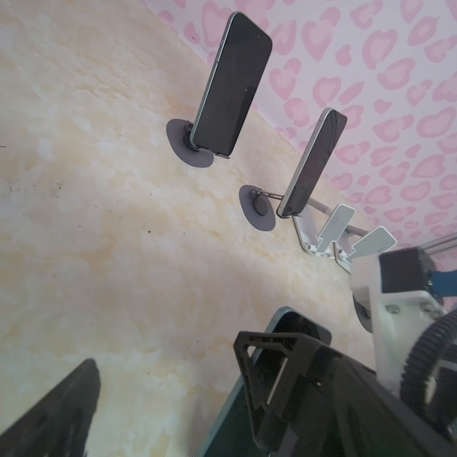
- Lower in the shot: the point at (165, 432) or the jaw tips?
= the point at (165, 432)
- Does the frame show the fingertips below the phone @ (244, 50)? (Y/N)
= Y
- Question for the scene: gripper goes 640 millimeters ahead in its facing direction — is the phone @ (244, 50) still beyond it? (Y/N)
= N
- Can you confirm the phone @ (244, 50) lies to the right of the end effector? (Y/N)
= Y
